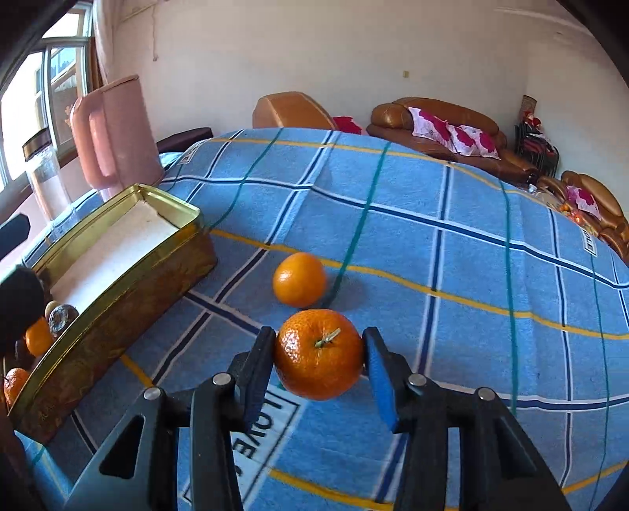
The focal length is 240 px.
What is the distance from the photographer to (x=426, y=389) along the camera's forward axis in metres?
0.07

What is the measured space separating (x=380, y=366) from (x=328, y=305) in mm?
89

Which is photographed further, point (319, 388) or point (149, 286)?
point (149, 286)

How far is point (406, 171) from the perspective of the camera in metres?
0.23

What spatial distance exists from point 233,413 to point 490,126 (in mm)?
3512

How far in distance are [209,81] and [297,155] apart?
2.25 meters

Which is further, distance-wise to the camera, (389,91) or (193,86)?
(389,91)

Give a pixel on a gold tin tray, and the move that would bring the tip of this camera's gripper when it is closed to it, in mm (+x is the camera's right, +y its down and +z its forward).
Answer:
(118, 252), offset (-233, -58, 81)

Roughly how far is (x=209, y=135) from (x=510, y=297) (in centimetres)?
208.7

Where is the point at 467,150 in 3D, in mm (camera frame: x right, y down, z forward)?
(1426, -1143, 1765)

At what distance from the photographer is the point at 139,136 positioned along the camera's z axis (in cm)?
27.3

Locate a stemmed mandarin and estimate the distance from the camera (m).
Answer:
(319, 354), 0.097 m

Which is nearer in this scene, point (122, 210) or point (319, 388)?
point (319, 388)

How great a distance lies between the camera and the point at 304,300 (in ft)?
0.52

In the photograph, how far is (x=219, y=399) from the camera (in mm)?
63

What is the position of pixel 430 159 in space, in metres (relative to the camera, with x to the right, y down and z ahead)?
(0.127, -0.124, 0.229)

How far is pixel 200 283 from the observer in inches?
7.47

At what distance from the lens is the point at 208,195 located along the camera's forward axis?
11.12 inches

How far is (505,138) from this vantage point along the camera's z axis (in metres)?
2.14
